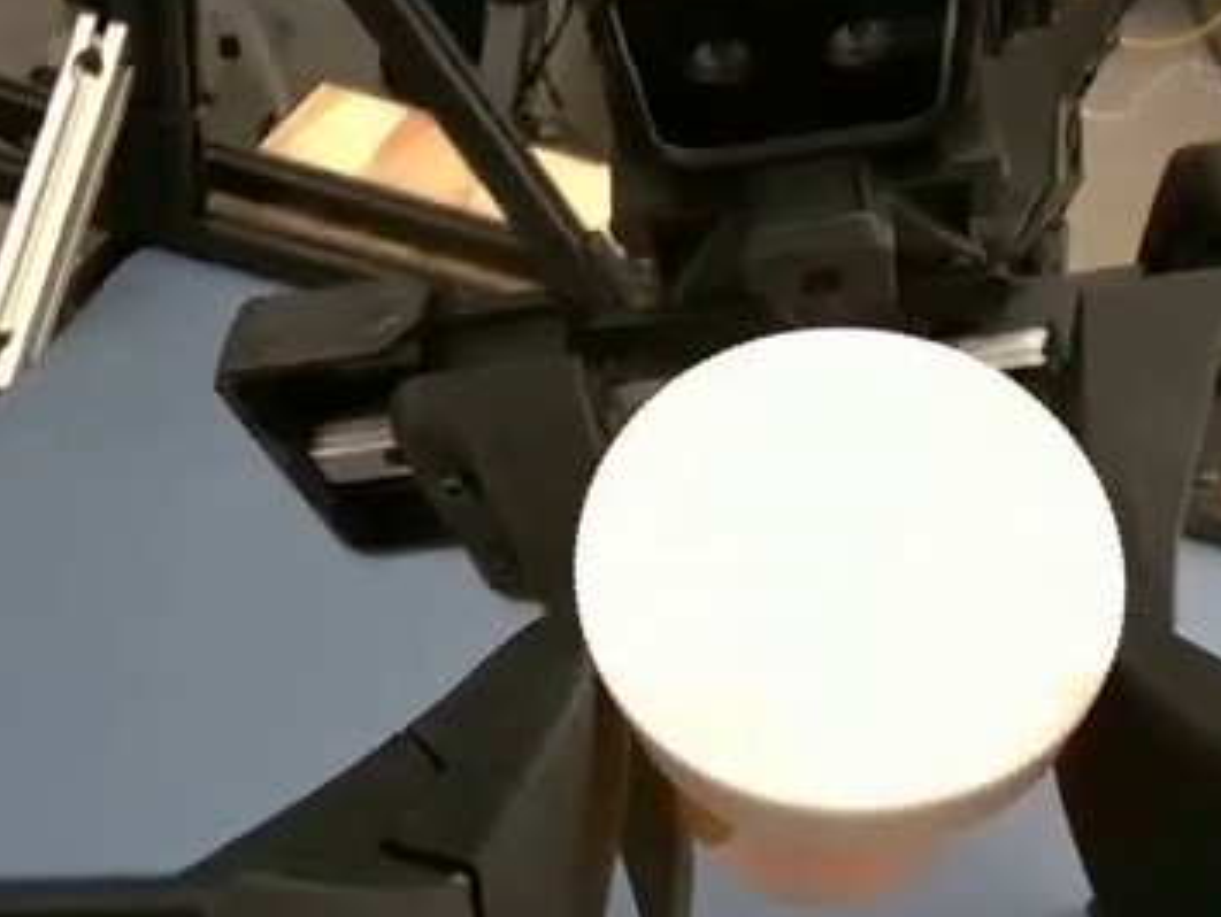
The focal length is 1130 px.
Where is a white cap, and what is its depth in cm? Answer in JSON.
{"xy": [853, 567], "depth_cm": 9.0}
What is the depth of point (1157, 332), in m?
0.15
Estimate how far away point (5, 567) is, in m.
0.38
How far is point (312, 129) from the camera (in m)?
0.58
